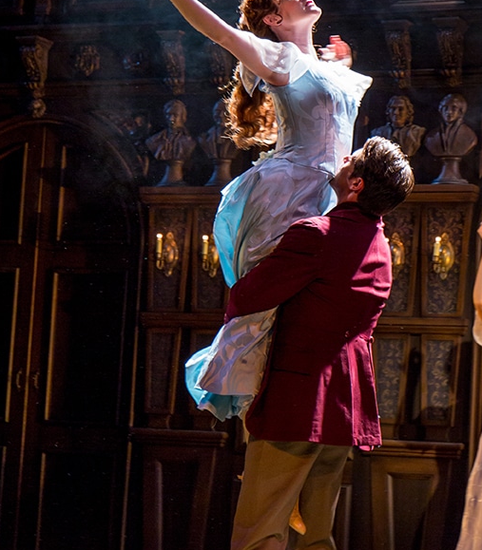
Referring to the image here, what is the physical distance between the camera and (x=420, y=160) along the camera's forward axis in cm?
617

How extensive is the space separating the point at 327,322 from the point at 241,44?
2.39 feet

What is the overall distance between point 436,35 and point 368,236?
3.04m

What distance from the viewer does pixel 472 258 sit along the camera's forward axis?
237 inches

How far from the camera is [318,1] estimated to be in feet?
20.9

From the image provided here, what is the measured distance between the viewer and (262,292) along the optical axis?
10.5 ft

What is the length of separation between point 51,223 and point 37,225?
0.24 ft

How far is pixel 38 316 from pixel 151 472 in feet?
3.43

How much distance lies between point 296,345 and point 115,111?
12.2ft

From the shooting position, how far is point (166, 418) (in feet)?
21.2

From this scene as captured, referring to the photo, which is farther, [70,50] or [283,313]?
[70,50]

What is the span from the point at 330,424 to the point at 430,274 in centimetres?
288

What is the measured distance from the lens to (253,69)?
10.8 feet

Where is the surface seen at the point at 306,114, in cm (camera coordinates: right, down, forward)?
(17, -42, 339)

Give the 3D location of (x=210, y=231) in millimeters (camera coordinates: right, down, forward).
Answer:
(-150, -216, 6407)

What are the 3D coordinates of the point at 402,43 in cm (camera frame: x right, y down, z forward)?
(77, -110, 609)

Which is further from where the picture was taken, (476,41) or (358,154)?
(476,41)

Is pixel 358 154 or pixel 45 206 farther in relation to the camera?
pixel 45 206

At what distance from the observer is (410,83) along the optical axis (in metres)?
6.19

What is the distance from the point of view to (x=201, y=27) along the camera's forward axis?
316 centimetres

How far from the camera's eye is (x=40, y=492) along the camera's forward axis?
6.75 meters
